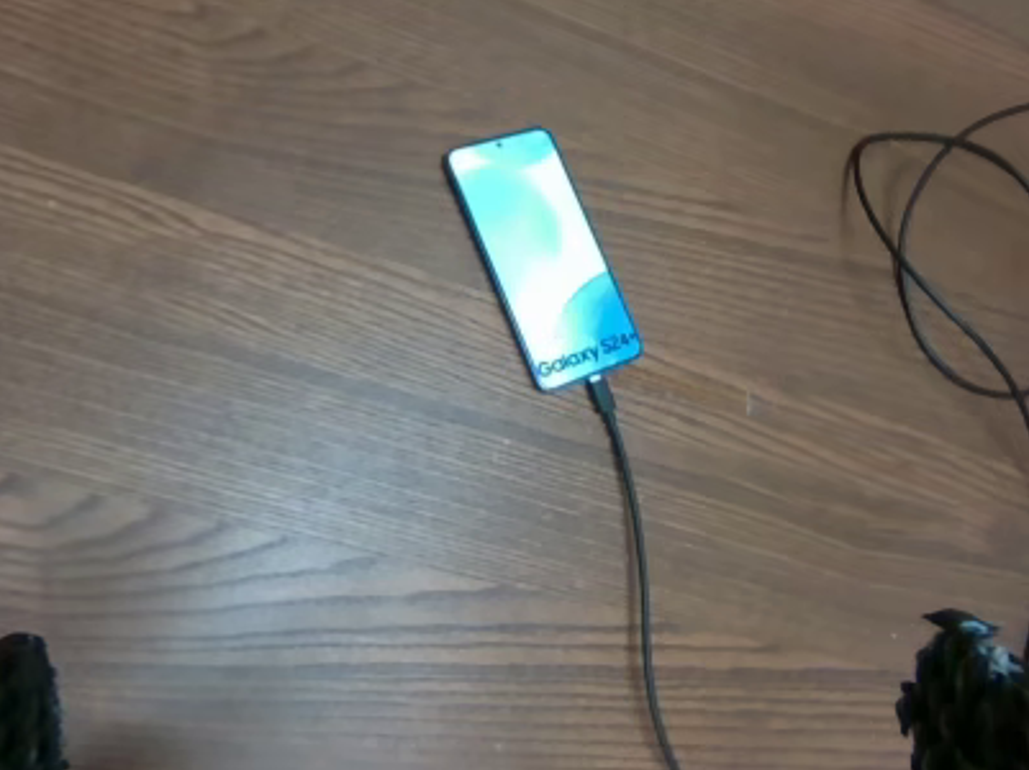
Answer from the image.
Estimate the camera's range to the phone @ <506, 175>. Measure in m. 0.505
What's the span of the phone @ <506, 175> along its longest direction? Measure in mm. 155
